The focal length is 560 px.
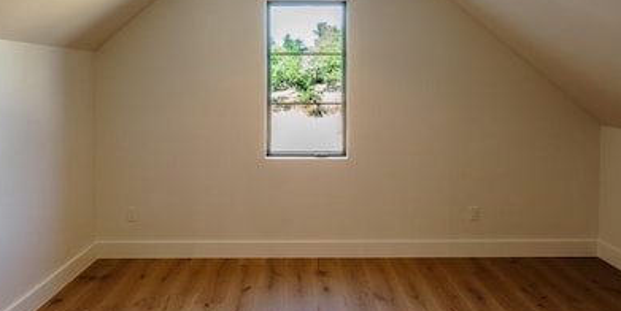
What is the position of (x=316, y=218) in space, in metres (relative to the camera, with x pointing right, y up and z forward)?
(0.05, -0.50, 4.48)

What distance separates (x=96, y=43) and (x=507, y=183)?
133 inches

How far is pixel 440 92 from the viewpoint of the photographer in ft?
14.4

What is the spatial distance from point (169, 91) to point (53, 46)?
3.09ft

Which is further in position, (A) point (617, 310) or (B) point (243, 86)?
(B) point (243, 86)

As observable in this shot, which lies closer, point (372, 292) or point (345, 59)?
point (372, 292)

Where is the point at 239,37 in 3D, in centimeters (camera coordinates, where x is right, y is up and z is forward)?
(-56, 93, 435)

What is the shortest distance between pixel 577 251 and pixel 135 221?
3.52 metres

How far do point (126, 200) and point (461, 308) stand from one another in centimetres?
263

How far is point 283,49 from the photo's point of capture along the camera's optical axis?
14.7 ft

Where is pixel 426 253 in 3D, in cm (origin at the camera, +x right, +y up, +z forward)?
(92, -77, 450)

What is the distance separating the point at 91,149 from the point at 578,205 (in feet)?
12.7

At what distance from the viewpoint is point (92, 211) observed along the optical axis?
4.42 metres

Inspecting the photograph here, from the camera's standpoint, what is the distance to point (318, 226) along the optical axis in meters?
4.49

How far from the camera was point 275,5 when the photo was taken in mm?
4447

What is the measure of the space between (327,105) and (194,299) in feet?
6.03

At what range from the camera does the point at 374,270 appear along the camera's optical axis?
420 centimetres

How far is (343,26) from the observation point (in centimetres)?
444

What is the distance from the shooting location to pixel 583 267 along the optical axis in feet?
14.0

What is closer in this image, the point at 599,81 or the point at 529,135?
the point at 599,81

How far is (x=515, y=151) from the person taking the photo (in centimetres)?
444
